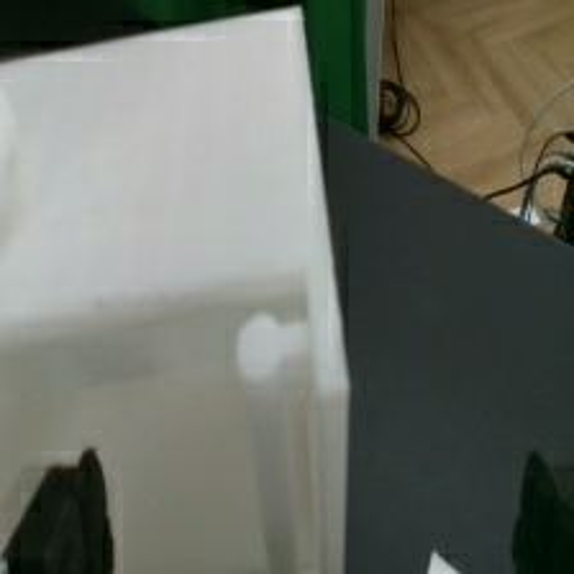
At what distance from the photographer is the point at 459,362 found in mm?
211

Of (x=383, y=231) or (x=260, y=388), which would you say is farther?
(x=383, y=231)

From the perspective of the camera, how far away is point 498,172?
1.528 metres

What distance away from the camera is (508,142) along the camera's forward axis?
1.594m

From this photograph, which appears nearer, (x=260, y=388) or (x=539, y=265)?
(x=260, y=388)

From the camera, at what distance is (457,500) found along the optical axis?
0.597 feet

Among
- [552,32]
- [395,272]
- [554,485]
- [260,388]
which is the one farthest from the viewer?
[552,32]

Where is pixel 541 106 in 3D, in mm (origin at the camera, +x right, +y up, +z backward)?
(1035, 409, -1674)

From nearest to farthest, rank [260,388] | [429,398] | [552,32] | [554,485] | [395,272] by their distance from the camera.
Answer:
[260,388] < [554,485] < [429,398] < [395,272] < [552,32]

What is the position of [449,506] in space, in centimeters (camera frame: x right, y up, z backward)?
(7.1, -5.6, -18.1)

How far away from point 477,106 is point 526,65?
0.303m

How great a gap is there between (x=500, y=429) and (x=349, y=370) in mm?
73

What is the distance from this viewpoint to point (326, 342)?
4.8 cm

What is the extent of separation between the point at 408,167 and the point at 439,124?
153.7 centimetres

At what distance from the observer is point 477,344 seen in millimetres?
215

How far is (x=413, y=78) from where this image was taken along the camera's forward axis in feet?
6.042

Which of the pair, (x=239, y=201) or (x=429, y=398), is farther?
(x=429, y=398)

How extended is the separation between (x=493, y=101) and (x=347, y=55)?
1.316 m

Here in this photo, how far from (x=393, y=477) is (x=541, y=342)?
0.093 metres

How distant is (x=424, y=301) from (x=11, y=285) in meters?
0.207

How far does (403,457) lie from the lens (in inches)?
7.57

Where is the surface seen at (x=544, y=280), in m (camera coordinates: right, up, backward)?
(0.143, 0.001, -0.229)

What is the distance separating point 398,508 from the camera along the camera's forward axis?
0.600 ft
